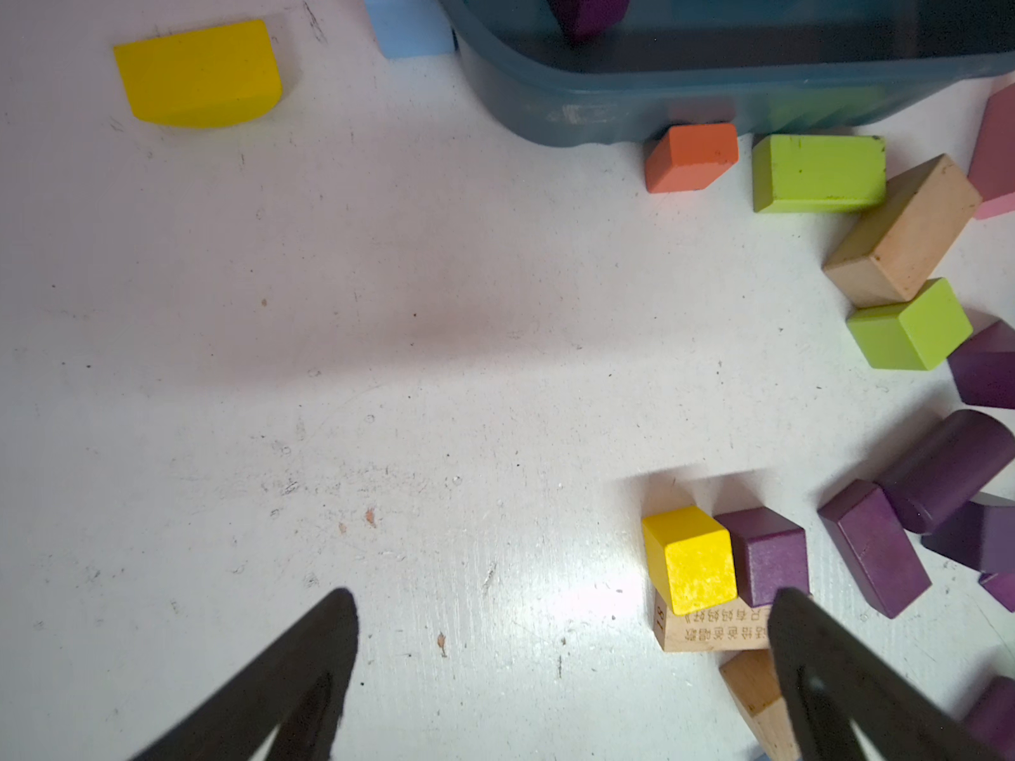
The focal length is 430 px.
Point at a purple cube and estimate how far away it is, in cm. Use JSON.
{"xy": [765, 537], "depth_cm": 18.3}
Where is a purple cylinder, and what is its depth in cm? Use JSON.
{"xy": [951, 463], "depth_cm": 20.0}
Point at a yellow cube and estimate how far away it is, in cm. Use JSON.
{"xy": [689, 550], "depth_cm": 17.6}
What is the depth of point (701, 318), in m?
0.20
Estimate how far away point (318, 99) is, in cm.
17.7
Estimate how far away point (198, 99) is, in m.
0.16
